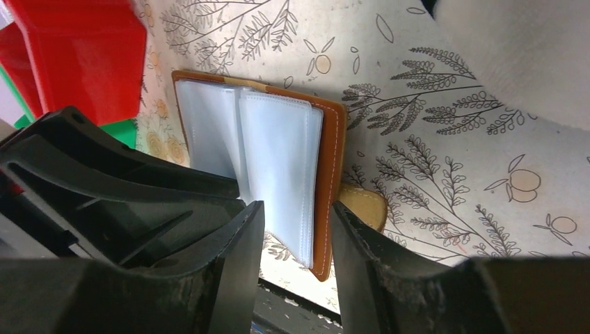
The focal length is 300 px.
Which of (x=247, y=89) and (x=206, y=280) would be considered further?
(x=247, y=89)

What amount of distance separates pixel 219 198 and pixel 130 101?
0.561ft

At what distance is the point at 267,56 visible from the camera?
6.72 inches

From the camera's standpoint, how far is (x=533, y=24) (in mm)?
66

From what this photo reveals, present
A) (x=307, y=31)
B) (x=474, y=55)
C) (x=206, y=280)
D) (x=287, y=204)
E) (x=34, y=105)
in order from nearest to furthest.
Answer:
(x=206, y=280) < (x=474, y=55) < (x=307, y=31) < (x=287, y=204) < (x=34, y=105)

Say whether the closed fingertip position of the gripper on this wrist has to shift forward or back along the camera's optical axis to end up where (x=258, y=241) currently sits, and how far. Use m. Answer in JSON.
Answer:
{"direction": "back", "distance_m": 0.021}

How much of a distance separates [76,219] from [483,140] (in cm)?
19.2

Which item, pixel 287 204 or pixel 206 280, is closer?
pixel 206 280

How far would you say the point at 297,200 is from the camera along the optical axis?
0.549 feet

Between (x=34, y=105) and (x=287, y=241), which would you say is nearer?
(x=287, y=241)

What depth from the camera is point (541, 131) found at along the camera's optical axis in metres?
0.103

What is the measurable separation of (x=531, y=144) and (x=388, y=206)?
6.7cm

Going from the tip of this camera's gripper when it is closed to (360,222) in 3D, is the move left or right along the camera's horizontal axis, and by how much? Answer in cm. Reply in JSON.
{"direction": "right", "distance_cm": 2.4}

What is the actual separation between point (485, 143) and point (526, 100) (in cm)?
3.8

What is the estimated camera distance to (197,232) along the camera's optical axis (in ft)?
0.628

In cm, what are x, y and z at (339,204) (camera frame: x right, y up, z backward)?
(1.8, -1.5, -13.5)

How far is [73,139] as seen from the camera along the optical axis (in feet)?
0.573

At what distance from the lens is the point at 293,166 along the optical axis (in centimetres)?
16.1

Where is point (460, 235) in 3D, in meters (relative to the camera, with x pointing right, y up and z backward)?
(0.074, -0.029, -0.135)

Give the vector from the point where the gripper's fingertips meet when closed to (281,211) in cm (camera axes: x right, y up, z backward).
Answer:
(-0.9, -0.7, -3.3)

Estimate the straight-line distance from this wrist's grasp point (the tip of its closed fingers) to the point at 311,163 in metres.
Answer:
0.023

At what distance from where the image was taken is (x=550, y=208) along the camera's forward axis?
0.357 feet

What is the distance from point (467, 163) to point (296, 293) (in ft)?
0.555

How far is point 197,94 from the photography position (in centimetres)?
20.5

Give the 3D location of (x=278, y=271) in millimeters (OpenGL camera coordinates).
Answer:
(-16, -81, -243)

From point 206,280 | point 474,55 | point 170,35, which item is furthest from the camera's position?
point 170,35

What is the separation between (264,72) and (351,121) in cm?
6.3
